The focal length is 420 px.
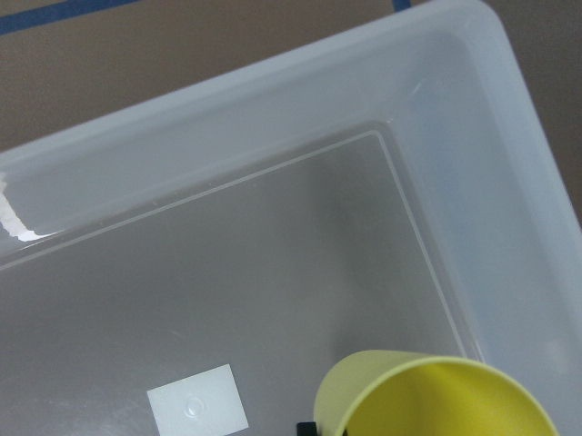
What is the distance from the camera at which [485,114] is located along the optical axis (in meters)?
0.154

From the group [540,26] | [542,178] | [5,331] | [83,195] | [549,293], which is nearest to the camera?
[542,178]

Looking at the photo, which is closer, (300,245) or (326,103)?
(326,103)

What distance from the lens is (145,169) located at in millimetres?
185

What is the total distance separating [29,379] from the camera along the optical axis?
219 mm

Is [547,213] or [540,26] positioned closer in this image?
[547,213]

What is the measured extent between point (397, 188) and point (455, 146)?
0.051 meters

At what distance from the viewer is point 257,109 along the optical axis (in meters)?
0.165

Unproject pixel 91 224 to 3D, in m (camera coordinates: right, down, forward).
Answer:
(-0.106, 0.002, 0.224)

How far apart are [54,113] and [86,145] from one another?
12.0 cm

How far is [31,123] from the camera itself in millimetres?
228

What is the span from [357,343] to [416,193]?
0.088 meters

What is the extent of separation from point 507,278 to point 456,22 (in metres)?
0.112

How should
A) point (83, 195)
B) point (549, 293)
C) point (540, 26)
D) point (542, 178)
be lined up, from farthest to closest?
point (540, 26) → point (83, 195) → point (549, 293) → point (542, 178)

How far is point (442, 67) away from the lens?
0.533 feet

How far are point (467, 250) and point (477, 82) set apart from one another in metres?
0.094

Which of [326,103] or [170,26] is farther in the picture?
[170,26]

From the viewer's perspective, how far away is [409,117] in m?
0.214

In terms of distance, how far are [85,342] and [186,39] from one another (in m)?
0.172

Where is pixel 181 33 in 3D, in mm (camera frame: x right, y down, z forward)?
(-61, -104, 233)

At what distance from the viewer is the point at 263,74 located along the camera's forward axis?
0.434ft

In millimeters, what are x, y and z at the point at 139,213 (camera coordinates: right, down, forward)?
(-81, -4, 225)

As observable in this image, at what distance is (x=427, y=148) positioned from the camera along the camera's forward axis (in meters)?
0.211
